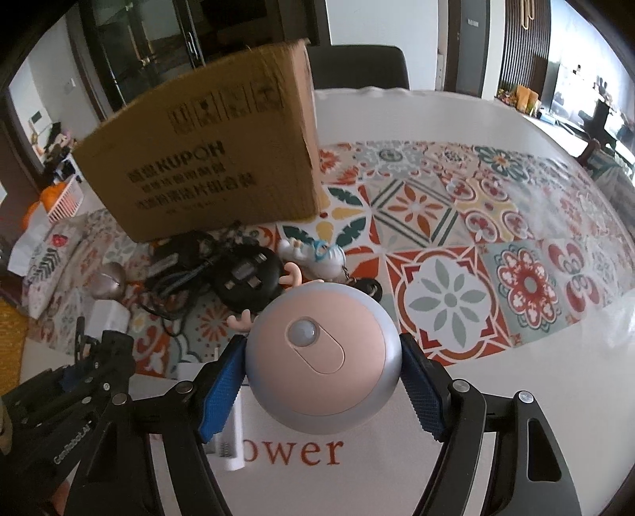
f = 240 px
The estimated depth of the surface at (398, 124) from the camera is 0.325 m.
The estimated depth of the surface at (364, 447) from the camera is 0.121 m.
The estimated depth of the surface at (216, 173) from the camera is 0.167 m.
The estimated depth of the surface at (278, 368) from the camera is 0.088 m.
The estimated depth of the surface at (143, 212) from the camera is 0.188 m.
The estimated depth of the surface at (396, 261) from the camera is 0.190 m.
